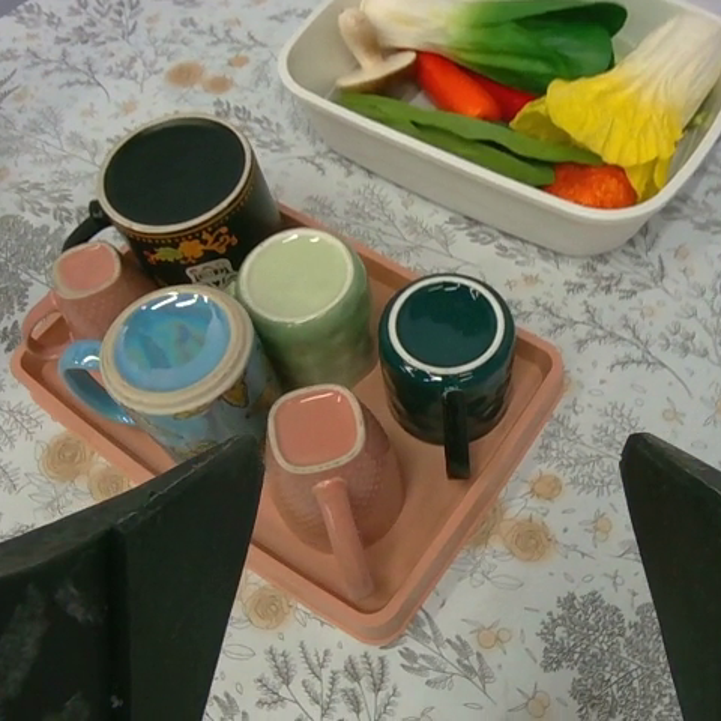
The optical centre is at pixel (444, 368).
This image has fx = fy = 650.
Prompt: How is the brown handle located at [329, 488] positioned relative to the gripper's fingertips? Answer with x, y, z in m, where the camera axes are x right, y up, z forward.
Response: -0.058, -0.044, 0.184

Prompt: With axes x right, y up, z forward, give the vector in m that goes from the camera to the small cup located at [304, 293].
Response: -0.086, 0.046, 0.400

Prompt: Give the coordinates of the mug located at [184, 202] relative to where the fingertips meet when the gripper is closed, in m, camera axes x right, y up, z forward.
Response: -0.163, 0.122, 0.257

